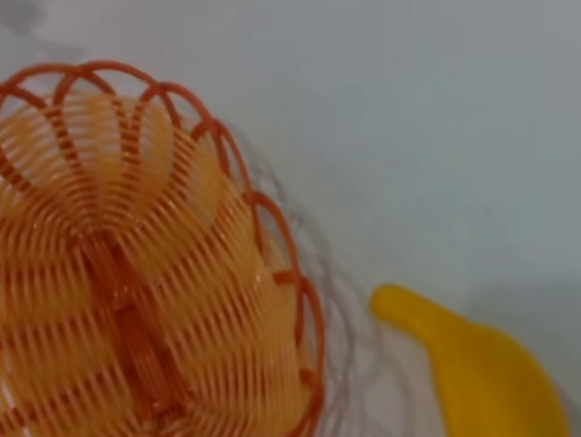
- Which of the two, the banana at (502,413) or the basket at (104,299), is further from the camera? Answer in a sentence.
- Between the banana at (502,413) and the basket at (104,299), the object deeper in the scene is the basket.
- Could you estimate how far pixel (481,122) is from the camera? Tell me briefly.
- The distance between the lens and pixel (481,122) is 30.2 cm.
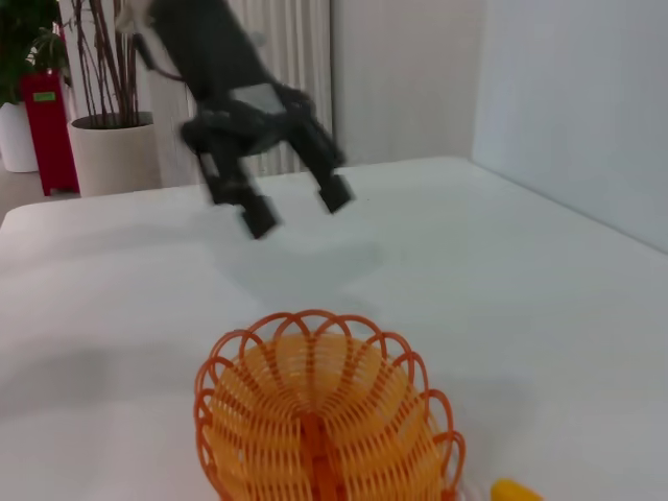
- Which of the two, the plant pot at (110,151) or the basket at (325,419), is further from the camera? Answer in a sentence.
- Between the plant pot at (110,151) and the basket at (325,419), the object deeper in the scene is the plant pot.
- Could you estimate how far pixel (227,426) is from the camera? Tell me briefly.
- The distance between the lens and pixel (227,426) is 34.5 cm.
